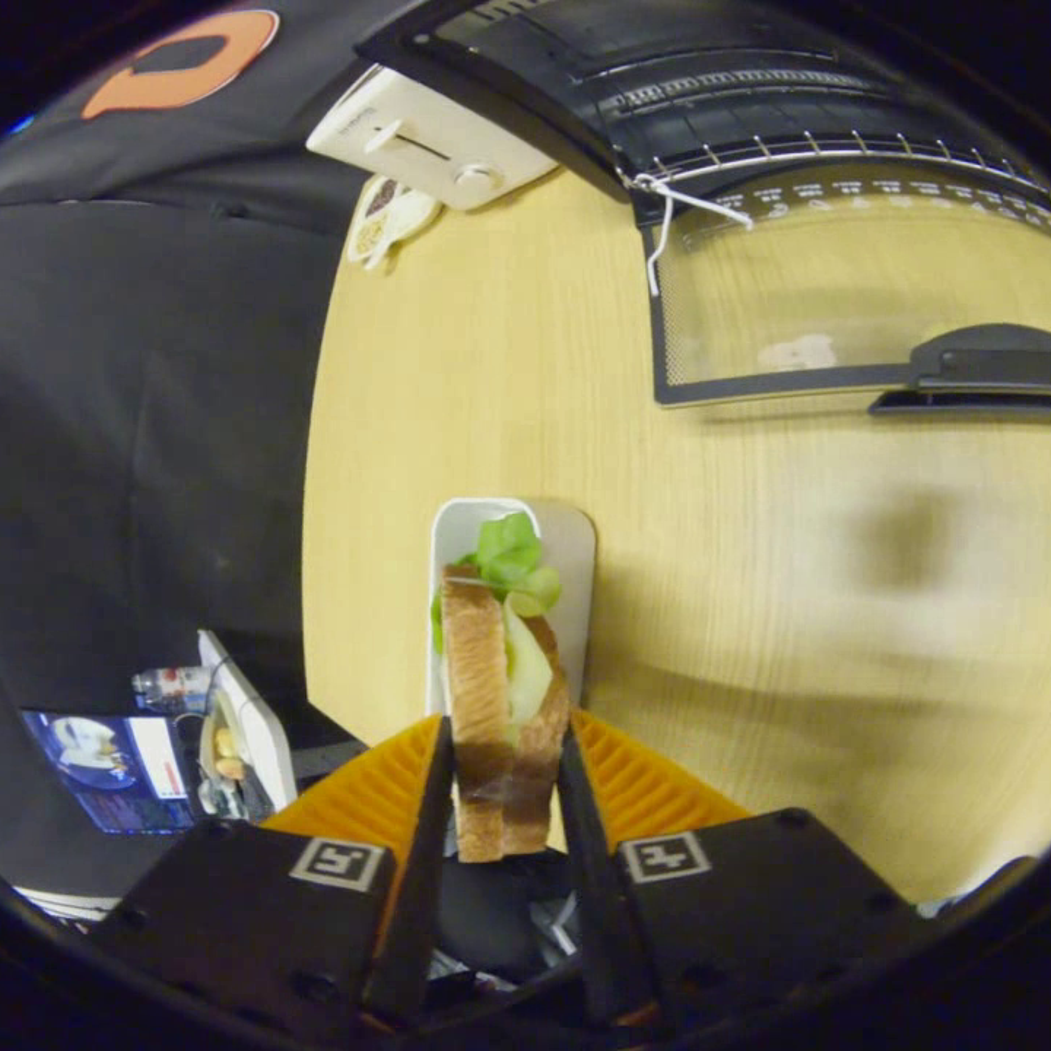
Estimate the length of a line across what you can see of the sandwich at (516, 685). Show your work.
Physical span: about 3.2 cm
Endpoints: (448, 691), (565, 682)
Span in the image = sqrt((565 - 448)^2 + (691 - 682)^2) = 117 px
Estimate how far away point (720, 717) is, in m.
0.182
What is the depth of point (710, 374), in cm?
18.5
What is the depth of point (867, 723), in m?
0.134
